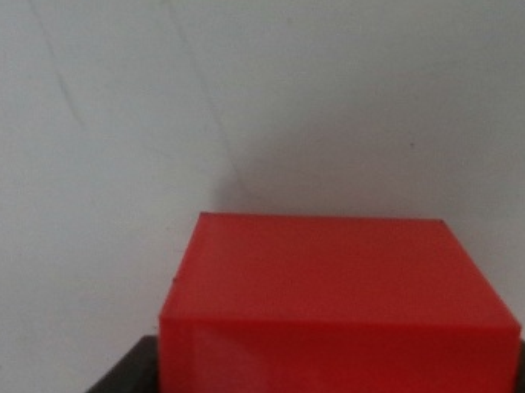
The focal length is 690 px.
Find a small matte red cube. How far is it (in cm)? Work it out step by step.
Location: (342, 329)
Edge pixels: (159, 350), (518, 350)
Apparent size = 518 − 159 = 359 px
Real size ≈ 4.9 cm
Distance = focal length × real size ÷ apparent size = 690 × 4.9 ÷ 359 = 9.4 cm
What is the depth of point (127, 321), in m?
0.138
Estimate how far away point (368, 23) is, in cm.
13.0
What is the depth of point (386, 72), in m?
0.132
